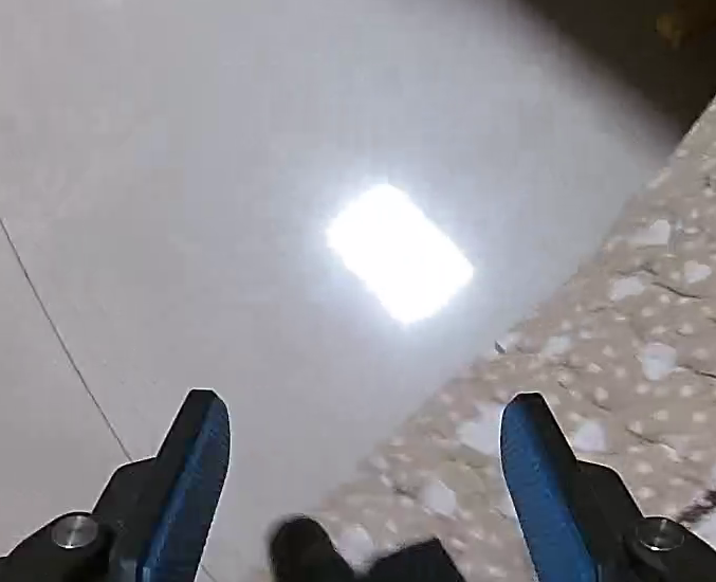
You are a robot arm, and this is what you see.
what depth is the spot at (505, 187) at 21.3 inches
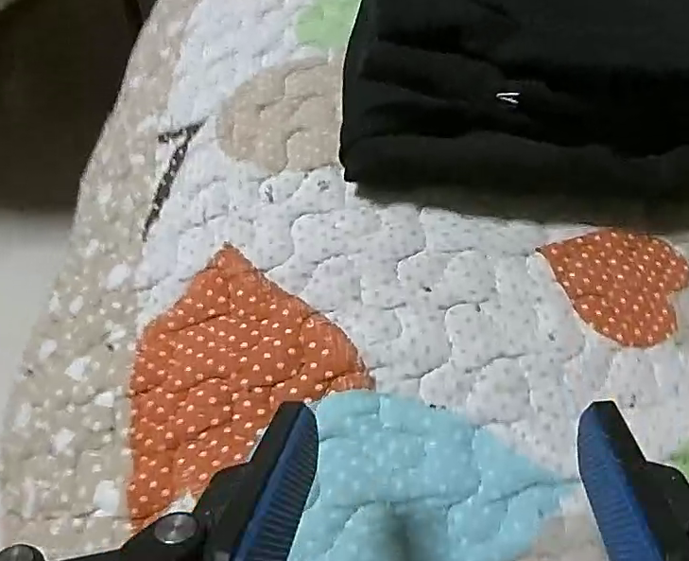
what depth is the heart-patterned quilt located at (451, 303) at 7.7 inches
